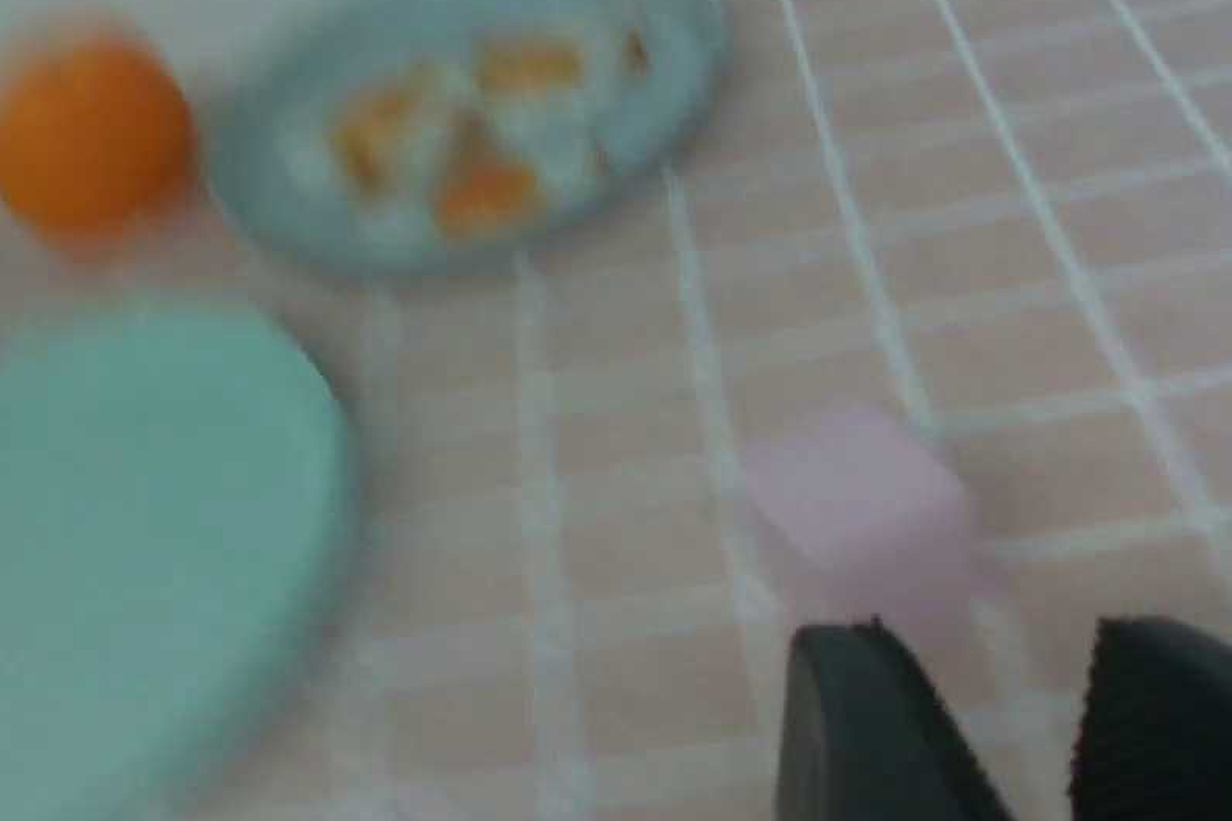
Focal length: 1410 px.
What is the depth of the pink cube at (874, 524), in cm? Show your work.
Physical span ~ 4.7 cm
Edges: (762, 555), (968, 500)
Span in pixels = sqrt((968 - 762)**2 + (555 - 500)**2) = 213 px
Depth = focal length * physical span / span in pixels = 1410 * 4.7 / 213 = 31.1 cm
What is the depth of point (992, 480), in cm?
32.5
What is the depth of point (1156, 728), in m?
0.093
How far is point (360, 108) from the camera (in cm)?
54.3
